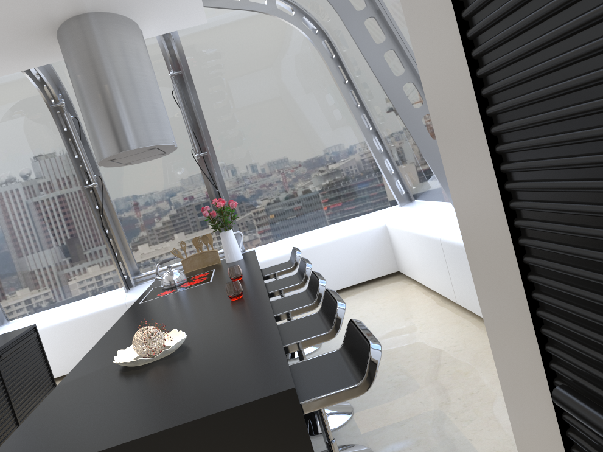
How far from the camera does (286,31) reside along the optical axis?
226 inches

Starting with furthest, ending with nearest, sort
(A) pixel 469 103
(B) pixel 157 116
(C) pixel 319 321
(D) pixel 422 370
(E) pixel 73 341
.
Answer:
1. (E) pixel 73 341
2. (B) pixel 157 116
3. (D) pixel 422 370
4. (C) pixel 319 321
5. (A) pixel 469 103

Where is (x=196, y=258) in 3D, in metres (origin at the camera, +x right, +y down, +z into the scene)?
(-0.99, 0.30, 5.09)

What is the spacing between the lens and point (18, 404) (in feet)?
12.9

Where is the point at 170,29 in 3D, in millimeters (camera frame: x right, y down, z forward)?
(-1089, -1635, 4487)

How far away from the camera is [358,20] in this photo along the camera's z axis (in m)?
4.24

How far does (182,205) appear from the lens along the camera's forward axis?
6244 mm

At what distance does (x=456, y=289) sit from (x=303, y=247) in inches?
84.9

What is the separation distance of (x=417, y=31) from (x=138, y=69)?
3267 millimetres

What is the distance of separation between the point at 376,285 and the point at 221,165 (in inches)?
88.2

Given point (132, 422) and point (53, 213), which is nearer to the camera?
point (132, 422)

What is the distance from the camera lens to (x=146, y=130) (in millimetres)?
3843

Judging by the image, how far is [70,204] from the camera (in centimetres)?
600

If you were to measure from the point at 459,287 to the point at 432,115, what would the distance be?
3.45 m

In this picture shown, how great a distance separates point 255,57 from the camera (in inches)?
230

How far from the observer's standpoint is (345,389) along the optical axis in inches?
69.4

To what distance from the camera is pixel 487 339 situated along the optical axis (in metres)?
3.74

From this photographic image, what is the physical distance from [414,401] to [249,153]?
3773 mm

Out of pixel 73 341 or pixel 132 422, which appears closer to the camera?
pixel 132 422

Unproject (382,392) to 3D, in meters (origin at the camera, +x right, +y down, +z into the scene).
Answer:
(0.51, 1.04, 3.39)

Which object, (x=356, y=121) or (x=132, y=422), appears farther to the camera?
(x=356, y=121)

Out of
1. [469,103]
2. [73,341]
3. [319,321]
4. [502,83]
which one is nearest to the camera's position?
[502,83]

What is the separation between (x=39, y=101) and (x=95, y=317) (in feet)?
7.73
